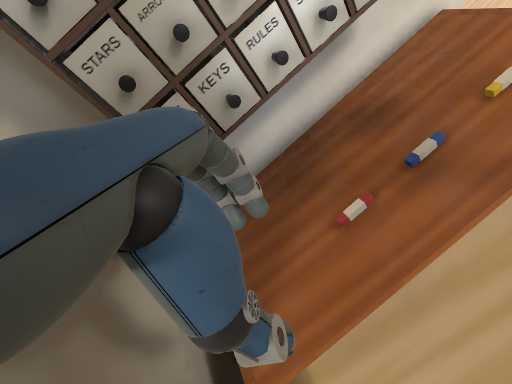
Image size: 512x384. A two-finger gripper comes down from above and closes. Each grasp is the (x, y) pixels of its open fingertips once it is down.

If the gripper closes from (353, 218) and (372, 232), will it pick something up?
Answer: No

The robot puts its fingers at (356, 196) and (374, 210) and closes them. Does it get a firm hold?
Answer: Yes

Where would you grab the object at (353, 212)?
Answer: [[336, 229], [375, 192]]

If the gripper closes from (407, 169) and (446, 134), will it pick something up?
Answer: Yes

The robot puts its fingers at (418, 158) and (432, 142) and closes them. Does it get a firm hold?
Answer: No

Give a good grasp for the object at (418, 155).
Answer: [[416, 146], [435, 155]]

